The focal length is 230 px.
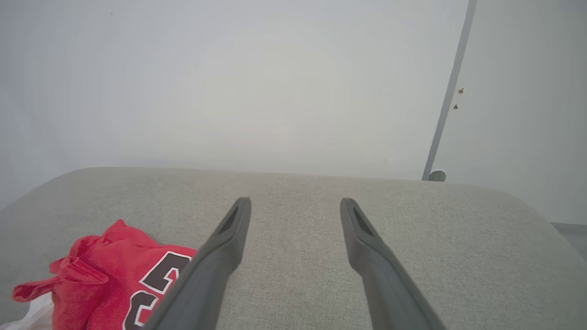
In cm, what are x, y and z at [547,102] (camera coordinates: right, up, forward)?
(58.3, 14.1, 48.9)

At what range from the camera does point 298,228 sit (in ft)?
1.056

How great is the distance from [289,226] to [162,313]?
0.914 ft

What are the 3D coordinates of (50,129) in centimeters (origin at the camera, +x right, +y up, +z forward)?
(-86.1, 12.2, 77.0)

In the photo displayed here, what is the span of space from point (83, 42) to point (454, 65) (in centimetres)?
90.0

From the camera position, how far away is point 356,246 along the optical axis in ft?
0.276

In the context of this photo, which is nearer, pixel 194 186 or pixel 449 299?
pixel 449 299

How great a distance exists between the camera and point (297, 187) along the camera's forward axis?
414 millimetres

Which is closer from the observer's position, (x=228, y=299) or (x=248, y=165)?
(x=228, y=299)

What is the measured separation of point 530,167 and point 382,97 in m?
0.454

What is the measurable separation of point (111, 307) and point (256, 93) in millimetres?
479

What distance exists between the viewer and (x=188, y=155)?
2.317 feet

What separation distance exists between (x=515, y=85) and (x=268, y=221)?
0.617 meters

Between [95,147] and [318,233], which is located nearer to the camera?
[318,233]

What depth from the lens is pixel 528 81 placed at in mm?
479

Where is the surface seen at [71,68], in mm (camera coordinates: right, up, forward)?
(-636, 276, 624)

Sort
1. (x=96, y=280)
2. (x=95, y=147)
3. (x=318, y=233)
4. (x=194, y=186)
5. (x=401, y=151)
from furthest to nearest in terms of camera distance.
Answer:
(x=95, y=147) → (x=401, y=151) → (x=194, y=186) → (x=318, y=233) → (x=96, y=280)

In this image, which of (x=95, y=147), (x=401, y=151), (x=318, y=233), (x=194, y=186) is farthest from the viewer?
(x=95, y=147)

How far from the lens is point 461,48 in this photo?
0.449 metres

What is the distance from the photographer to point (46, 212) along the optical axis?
0.430 metres

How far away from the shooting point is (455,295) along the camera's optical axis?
0.234 meters

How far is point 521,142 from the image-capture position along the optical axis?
0.548 m

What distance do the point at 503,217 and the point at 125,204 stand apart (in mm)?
629
